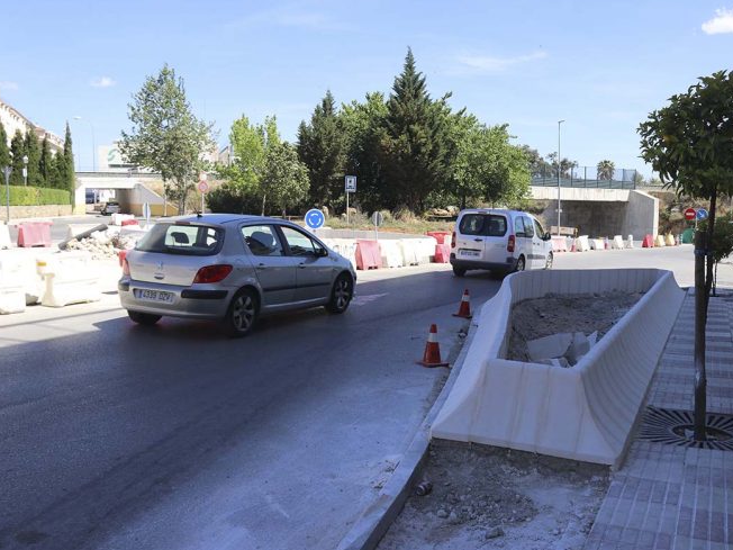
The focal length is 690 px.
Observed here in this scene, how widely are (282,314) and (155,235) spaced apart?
8.60ft

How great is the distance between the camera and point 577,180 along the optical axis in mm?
65739

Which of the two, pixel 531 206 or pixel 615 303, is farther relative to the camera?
pixel 531 206

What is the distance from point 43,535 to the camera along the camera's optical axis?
12.3 ft

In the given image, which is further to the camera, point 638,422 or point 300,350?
point 300,350

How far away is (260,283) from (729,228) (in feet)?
32.1

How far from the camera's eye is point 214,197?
57.6 meters

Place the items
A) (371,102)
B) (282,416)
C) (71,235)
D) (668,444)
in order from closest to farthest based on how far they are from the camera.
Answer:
(668,444) < (282,416) < (71,235) < (371,102)

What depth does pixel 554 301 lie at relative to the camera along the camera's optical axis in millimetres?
12800

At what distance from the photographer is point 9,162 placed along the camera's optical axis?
190ft

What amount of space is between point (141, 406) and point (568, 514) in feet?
12.6

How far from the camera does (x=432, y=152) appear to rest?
5069 centimetres

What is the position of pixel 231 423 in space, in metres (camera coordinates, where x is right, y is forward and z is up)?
(-1.12, 5.76, -1.23)

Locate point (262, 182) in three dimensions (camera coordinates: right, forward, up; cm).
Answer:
(-750, 5011, 666)

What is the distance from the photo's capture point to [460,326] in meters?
10.8

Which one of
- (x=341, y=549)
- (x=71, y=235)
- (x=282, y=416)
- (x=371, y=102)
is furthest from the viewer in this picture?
(x=371, y=102)

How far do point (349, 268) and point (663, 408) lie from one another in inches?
253

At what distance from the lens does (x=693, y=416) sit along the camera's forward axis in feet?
18.8

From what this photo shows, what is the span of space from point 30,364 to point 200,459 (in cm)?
358

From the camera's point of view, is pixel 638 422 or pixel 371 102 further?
pixel 371 102

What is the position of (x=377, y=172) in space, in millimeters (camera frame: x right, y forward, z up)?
(843, 54215, 8038)

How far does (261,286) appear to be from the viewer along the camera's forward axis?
31.3 feet

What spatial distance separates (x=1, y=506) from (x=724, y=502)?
4173mm
